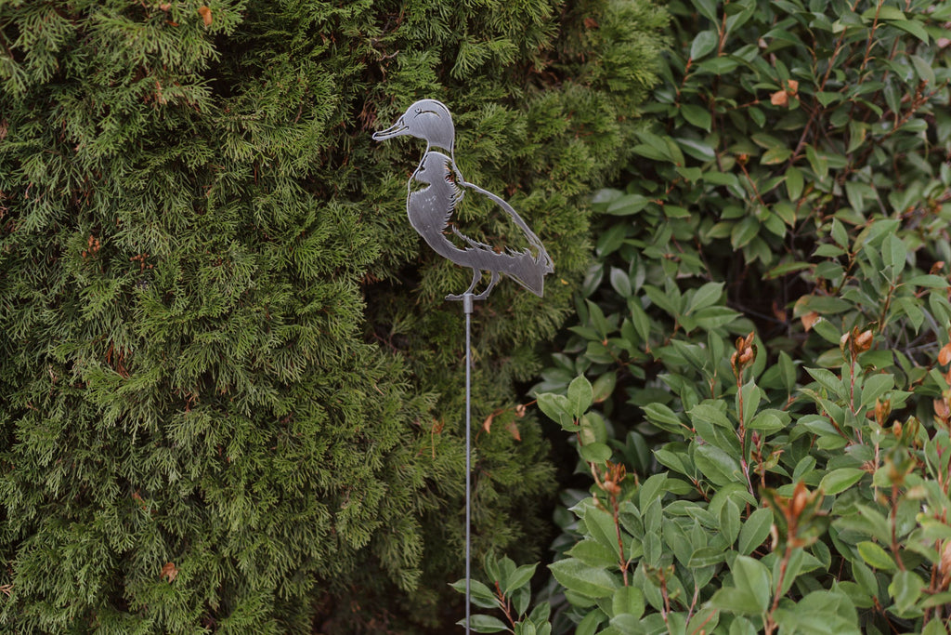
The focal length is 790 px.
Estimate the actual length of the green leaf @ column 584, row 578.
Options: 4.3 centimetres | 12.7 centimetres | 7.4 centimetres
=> 7.4 centimetres
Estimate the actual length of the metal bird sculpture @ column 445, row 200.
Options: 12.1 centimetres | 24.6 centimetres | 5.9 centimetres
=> 24.6 centimetres
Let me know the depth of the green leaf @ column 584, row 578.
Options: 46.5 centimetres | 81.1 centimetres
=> 81.1 centimetres
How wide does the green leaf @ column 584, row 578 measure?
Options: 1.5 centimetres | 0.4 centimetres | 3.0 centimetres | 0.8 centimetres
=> 3.0 centimetres
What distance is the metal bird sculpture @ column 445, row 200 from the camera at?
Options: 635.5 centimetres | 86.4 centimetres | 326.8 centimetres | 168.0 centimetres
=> 86.4 centimetres
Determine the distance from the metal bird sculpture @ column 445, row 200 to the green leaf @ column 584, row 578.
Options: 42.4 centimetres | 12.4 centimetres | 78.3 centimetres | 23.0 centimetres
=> 42.4 centimetres
